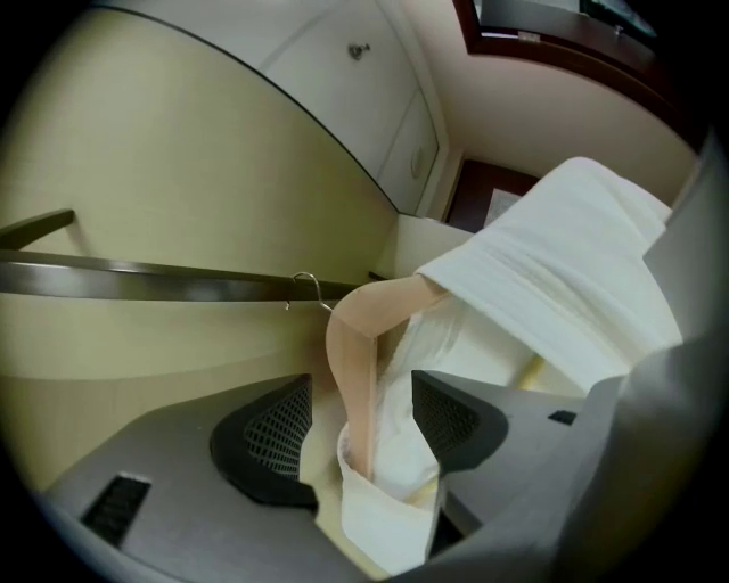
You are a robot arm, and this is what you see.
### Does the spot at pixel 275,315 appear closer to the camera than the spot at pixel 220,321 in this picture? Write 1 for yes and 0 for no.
0

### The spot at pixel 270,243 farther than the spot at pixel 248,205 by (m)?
around 0.065 m

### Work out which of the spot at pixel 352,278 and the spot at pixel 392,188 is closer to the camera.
the spot at pixel 352,278

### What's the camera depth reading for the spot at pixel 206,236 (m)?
around 0.210 m

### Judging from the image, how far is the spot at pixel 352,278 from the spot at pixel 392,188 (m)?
around 0.615 m

